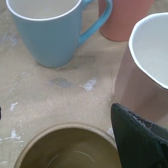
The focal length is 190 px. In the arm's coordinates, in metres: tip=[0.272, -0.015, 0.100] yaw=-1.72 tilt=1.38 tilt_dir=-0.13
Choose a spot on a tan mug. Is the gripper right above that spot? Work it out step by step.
Tan mug: at (68, 161)
Where the gripper would land: (63, 136)
Gap right in the image ≈ 0.006 m
Gap up in the image ≈ -0.031 m
Image right, in the arm's axes = (cos(yaw), sin(yaw)) = (cos(-1.72), sin(-1.72)) = (-0.149, -0.989)
Image up, in the arm's axes = (-sin(yaw), cos(yaw)) = (0.989, -0.149)
Move = gap right * image right + gap up * image up = 0.006 * (-0.149, -0.989) + (-0.031) * (0.989, -0.149) = (-0.032, -0.001) m
Goal = tip + move = (0.272, -0.015) + (-0.032, -0.001) = (0.240, -0.016) m
Length of the move = sqrt((-0.032)^2 + (-0.001)^2) = 0.032 m
Lined up (within 0.02 m)? 0.032 >= 0.02, so no
